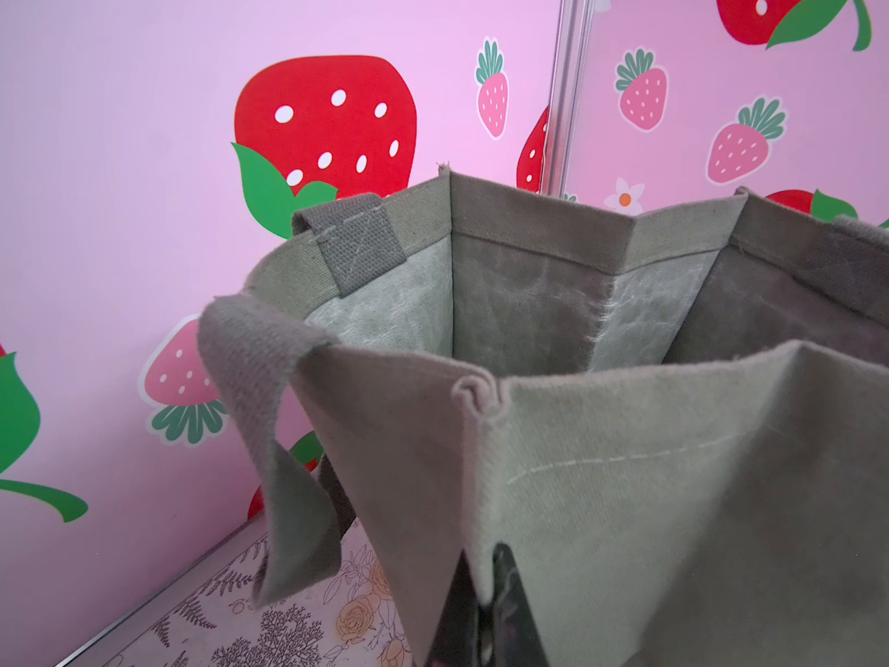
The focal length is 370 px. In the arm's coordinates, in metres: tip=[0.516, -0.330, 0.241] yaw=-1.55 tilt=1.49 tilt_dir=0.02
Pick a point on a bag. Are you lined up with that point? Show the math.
Bag: at (698, 399)
Going straight down, the gripper lands at: (492, 555)
Error right in the picture ~ 0.047 m
Error up in the picture ~ 0.013 m
Picture right, in the arm's axes = (cos(yaw), sin(yaw)) = (cos(-1.55), sin(-1.55)) = (0.021, -1.000)
Picture up, in the arm's axes = (-sin(yaw), cos(yaw)) = (1.000, 0.021)
Move = error right * picture right + error up * picture up = 0.047 * (0.021, -1.000) + 0.013 * (1.000, 0.021) = (0.014, -0.047) m
New position = tip + move = (0.516, -0.330) + (0.014, -0.047) = (0.530, -0.377) m
Distance to move = sqrt(0.014**2 + (-0.047)**2) = 0.049 m
Lined up (within 0.02 m)? 0.049 >= 0.02, so no
